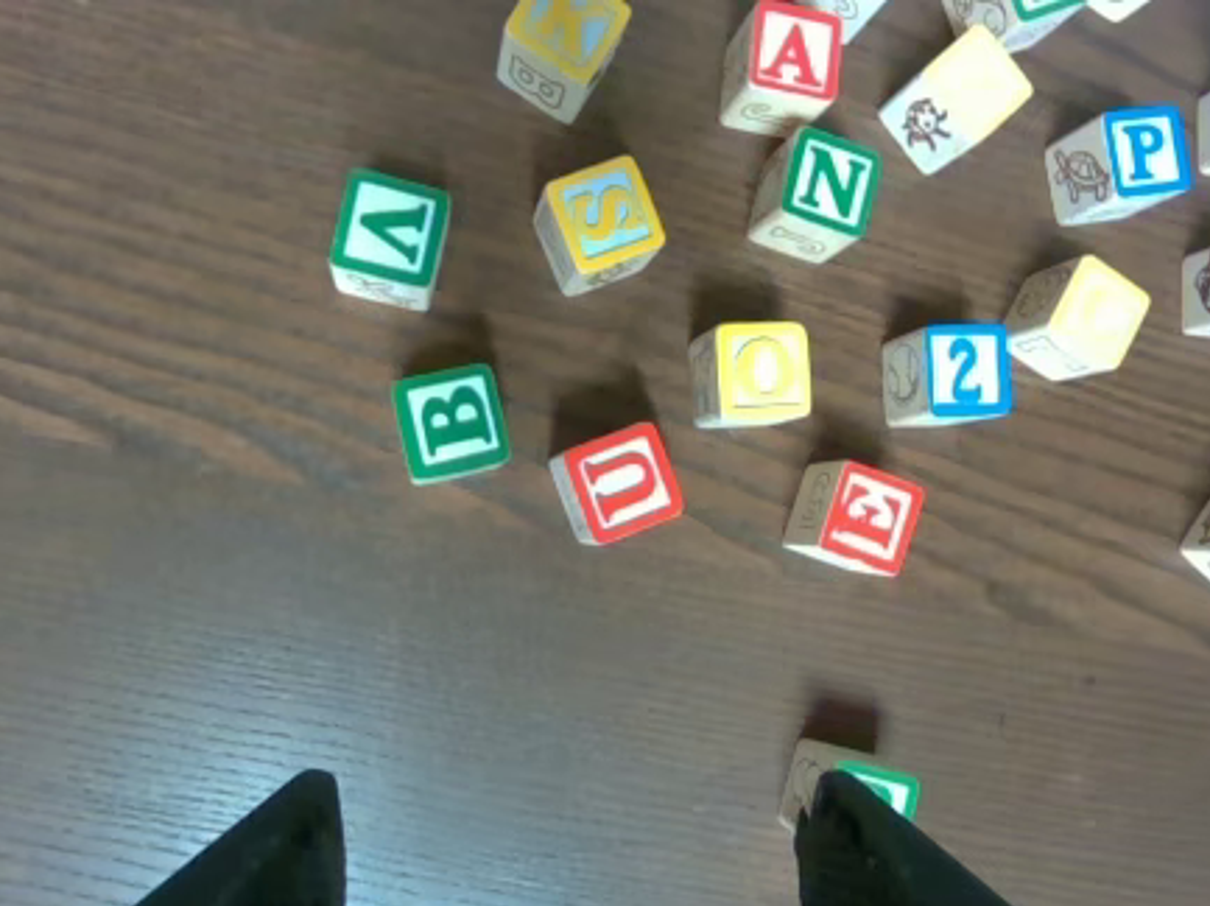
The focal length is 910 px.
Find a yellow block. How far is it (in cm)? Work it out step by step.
Pixel: (979, 79)
Edges: (948, 51), (1005, 116)
Apparent size = sqrt((1005 - 948)^2 + (116 - 51)^2) = 86 px
Real size ≈ 2.8 cm
Distance = focal length * real size / apparent size = 910 * 2.8 / 86 = 29.6 cm
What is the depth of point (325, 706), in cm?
28.8
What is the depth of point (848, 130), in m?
0.321
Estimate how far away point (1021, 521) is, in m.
0.329
